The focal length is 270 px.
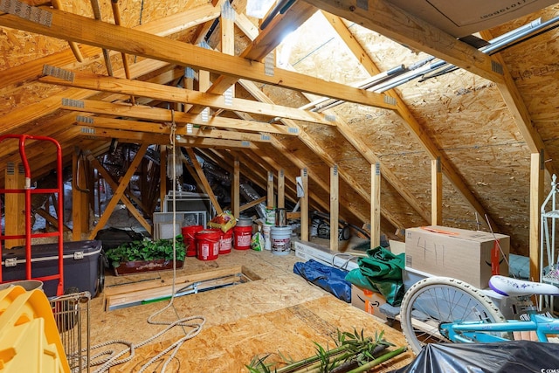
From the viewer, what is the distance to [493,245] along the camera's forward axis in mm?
1960

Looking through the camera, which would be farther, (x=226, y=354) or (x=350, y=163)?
(x=350, y=163)

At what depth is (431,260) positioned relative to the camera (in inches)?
84.5

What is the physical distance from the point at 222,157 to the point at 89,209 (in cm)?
281

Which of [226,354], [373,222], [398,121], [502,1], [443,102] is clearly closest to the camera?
[502,1]

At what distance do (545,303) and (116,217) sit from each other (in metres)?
7.63

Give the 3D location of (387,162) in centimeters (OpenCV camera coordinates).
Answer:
(129, -29, 322)

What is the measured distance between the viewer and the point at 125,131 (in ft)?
12.0

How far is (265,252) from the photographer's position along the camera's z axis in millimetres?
4742

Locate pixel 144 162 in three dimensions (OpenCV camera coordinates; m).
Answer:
(-3.20, -0.56, 6.41)

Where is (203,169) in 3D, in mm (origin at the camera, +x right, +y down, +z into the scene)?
(-1834, -403, 6547)

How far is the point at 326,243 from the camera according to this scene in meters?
5.24

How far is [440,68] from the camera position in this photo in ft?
5.85

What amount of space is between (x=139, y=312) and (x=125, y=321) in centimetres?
18

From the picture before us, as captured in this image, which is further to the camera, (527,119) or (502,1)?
(527,119)

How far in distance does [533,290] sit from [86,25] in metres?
2.41

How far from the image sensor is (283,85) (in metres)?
1.77

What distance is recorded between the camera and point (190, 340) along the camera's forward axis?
79.0 inches

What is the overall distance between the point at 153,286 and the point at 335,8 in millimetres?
3501

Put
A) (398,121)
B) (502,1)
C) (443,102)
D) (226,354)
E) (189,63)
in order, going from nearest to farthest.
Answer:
(502,1) → (189,63) → (226,354) → (443,102) → (398,121)

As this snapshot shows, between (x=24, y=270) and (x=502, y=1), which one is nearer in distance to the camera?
(x=502, y=1)

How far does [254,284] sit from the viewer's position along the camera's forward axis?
3.20 metres

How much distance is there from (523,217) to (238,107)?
3.06 meters
